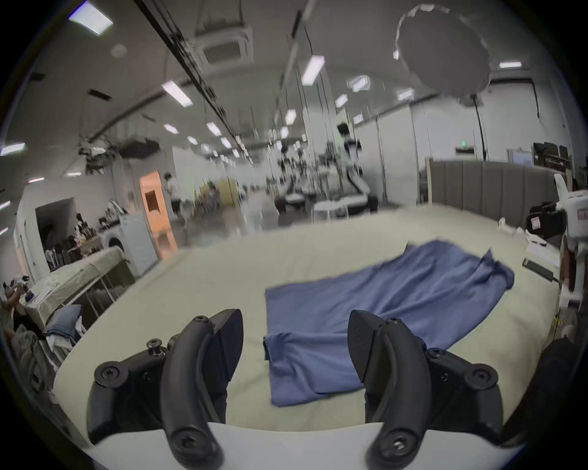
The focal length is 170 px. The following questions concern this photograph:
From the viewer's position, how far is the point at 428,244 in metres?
0.481

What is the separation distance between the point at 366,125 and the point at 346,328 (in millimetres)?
4278

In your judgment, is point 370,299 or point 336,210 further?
point 336,210

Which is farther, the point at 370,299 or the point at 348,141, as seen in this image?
the point at 348,141

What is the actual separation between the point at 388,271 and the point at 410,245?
0.554ft

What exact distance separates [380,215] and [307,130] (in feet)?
18.870

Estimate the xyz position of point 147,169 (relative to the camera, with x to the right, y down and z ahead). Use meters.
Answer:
(-6.134, -2.800, 5.208)

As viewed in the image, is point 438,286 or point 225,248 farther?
point 225,248

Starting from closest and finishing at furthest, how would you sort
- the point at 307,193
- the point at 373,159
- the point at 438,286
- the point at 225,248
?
the point at 438,286 → the point at 225,248 → the point at 373,159 → the point at 307,193

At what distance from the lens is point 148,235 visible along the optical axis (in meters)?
2.072

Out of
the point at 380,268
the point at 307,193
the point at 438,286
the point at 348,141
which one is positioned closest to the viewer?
the point at 438,286

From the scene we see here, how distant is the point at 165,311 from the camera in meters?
0.408

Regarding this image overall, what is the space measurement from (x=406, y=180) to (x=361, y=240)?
2700 mm

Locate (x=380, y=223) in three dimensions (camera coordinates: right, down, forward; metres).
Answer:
(0.502, -0.072, 0.931)

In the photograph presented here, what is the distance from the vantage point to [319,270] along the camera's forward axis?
55.5cm

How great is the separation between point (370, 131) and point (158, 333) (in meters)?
4.368

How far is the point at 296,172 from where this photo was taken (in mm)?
3814

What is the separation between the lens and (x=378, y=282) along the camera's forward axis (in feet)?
1.414

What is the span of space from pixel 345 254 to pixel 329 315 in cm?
32.0

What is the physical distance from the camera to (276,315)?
38.1cm

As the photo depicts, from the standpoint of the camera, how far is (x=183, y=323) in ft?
1.193

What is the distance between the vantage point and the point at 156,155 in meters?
5.178

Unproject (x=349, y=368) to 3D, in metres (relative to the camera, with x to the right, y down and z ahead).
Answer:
(0.090, 0.218, 0.222)
